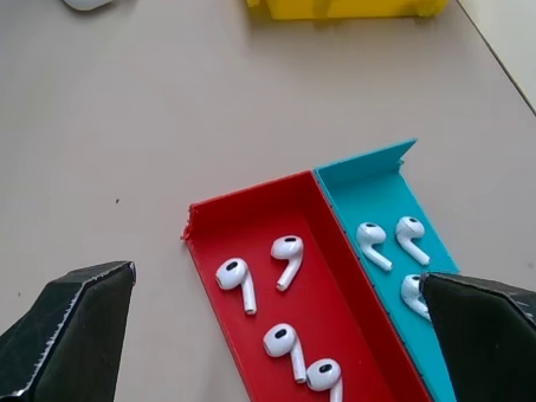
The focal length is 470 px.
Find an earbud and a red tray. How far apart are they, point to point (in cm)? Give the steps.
Earbud: at (233, 273), depth ≈ 24.6 cm
Red tray: at (336, 312), depth ≈ 25.8 cm
Difference across the image ≈ 6.1 cm
Depth difference = 25.8 - 24.6 = 1.2 cm
Total distance = √(difference across the image² + depth difference²) = √(6.1² + 1.2²) = 6.2 cm
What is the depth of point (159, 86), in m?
0.304
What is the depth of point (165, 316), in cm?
24.2
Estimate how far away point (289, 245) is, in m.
0.259
